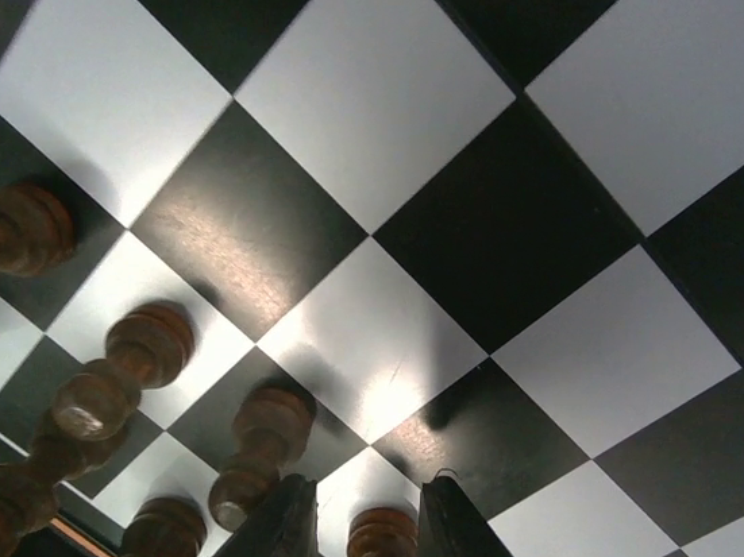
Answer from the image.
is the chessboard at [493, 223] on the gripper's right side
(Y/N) Y
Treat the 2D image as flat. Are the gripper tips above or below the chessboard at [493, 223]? below
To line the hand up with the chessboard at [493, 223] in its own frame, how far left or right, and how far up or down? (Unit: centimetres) right by 2.0 centimetres and up by 4.8 centimetres
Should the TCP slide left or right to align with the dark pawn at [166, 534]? left
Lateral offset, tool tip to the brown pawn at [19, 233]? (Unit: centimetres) left by 6.0 centimetres
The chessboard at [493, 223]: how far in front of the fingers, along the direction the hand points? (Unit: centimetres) 1.6 centimetres
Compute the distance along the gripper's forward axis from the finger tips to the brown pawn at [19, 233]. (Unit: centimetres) 1.3 centimetres
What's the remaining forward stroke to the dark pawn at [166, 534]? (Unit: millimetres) 12 millimetres
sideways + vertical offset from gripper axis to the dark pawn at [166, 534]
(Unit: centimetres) left by 4.6 centimetres and down by 2.2 centimetres
